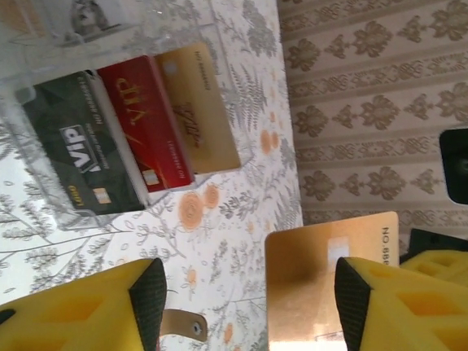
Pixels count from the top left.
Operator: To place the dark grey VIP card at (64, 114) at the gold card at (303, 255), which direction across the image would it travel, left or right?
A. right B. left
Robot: A
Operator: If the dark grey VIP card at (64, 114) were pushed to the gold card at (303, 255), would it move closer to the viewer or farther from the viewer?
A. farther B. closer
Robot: B
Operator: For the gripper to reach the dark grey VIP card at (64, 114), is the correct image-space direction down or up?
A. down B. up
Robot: B
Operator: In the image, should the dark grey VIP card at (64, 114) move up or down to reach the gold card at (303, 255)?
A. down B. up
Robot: A
